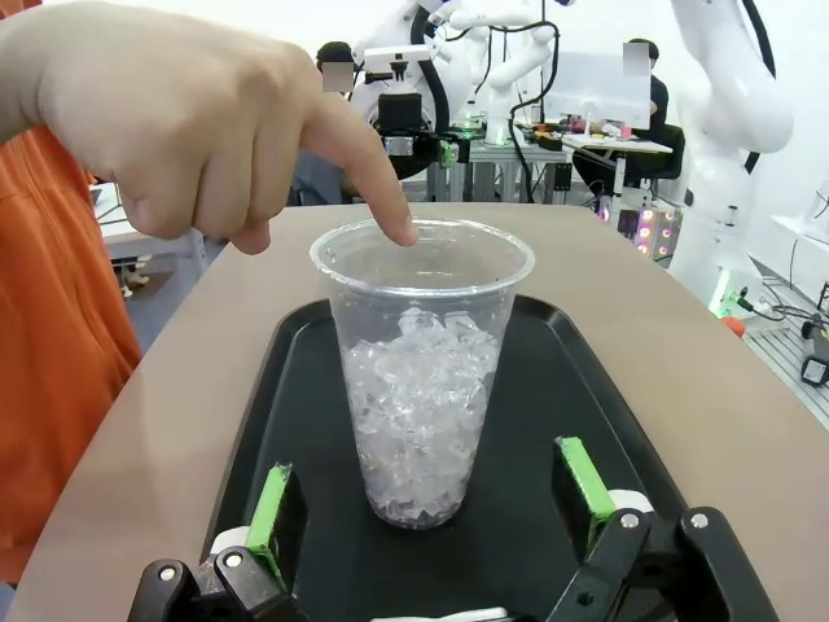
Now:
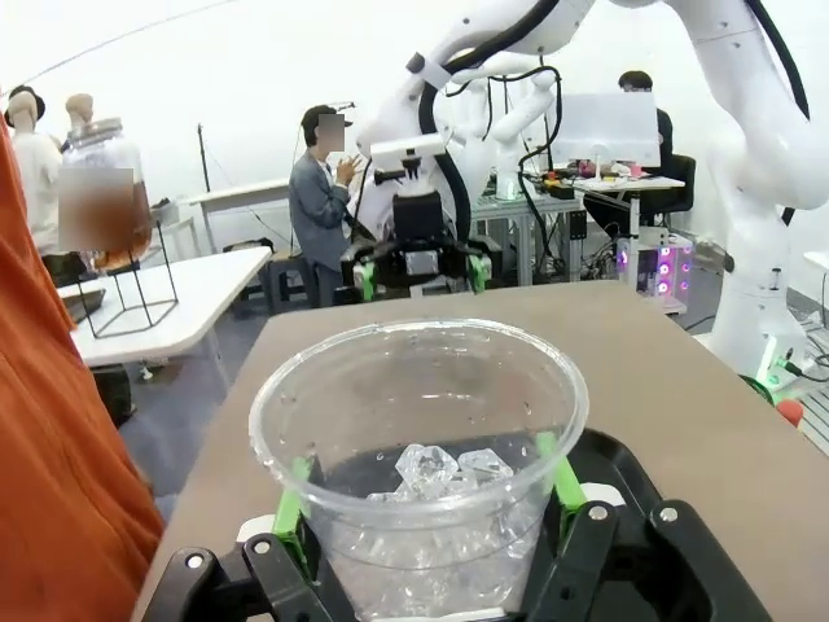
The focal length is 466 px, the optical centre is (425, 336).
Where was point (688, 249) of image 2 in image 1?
[670, 215]
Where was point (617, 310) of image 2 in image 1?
[579, 227]
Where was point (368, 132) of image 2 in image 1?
[364, 44]
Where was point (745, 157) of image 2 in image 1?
[710, 103]
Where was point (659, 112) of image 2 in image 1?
[655, 79]
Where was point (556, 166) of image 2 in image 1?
[548, 120]
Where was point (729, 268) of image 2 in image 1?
[689, 203]
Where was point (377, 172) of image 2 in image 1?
[368, 73]
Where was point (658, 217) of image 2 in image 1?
[645, 183]
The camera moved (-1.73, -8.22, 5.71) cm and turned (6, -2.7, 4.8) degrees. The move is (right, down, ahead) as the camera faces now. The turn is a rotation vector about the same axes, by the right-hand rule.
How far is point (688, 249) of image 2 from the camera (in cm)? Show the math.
Match in image 1: (670, 215)
Lens distortion: too large to triangulate
Estimated depth ~ 248.4 cm
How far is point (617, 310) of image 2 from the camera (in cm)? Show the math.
Match in image 1: (579, 227)
Lens distortion: too large to triangulate
Estimated depth ~ 65.5 cm
